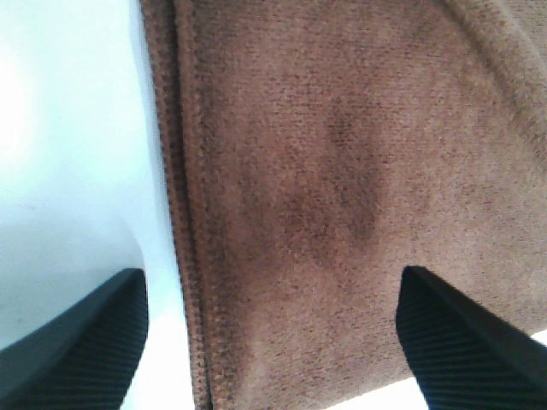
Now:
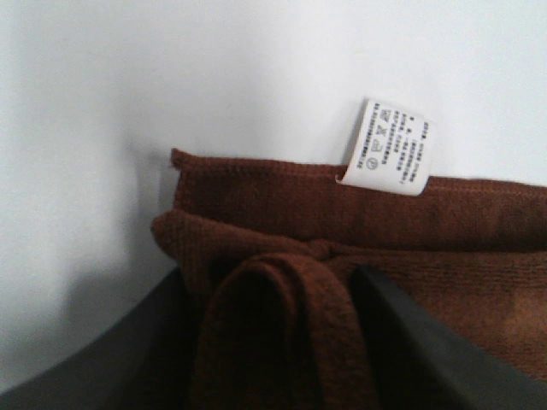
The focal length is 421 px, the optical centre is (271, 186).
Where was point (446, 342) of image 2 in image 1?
on the gripper
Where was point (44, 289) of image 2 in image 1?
out of view
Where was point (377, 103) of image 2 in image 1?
out of view
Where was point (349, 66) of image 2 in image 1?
out of view
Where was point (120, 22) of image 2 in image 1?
out of view
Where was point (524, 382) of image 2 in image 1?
on the gripper
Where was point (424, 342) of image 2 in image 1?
on the gripper
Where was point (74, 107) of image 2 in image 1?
out of view
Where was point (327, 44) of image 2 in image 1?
out of view
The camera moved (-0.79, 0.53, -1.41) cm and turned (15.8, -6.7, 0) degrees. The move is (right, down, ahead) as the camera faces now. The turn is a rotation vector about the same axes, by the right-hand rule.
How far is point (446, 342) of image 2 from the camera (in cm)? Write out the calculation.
In image 1: it moves with the camera, so can't triangulate
Estimated depth ≈ 8.0 cm
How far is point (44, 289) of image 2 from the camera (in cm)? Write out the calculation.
In image 1: out of view, so can't triangulate
Estimated depth ≈ 11.6 cm
